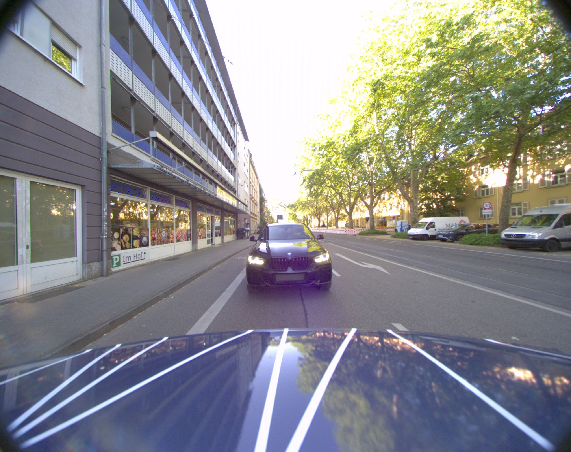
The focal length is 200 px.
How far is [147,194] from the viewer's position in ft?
25.9

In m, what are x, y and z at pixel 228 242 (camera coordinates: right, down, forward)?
(-5.89, 1.41, 20.37)

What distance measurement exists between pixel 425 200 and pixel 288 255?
1459 inches

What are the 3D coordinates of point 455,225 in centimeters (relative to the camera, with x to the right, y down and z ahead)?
(1696, -31, 2010)

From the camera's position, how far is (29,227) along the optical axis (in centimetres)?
415

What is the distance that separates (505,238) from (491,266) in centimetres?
721

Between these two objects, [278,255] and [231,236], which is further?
[231,236]

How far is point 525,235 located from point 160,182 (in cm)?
1840

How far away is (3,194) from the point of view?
3.76 m

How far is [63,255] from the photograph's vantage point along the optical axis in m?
4.78

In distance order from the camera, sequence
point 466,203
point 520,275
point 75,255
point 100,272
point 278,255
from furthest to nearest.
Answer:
point 466,203
point 520,275
point 100,272
point 75,255
point 278,255

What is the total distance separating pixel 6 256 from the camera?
3.81 metres

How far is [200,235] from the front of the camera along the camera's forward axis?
1315cm

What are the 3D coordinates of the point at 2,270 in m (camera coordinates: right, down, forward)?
(-5.28, 0.78, 3.72)

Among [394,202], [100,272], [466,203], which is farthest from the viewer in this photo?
[394,202]

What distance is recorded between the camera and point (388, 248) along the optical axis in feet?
45.9

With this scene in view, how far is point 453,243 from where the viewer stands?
58.2ft

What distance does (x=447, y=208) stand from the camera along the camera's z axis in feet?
96.7

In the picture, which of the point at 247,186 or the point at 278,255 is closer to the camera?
the point at 278,255

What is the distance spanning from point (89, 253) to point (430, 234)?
24528 mm

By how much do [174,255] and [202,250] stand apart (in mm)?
3279

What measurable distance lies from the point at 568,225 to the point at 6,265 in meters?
21.8

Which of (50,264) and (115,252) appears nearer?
(50,264)
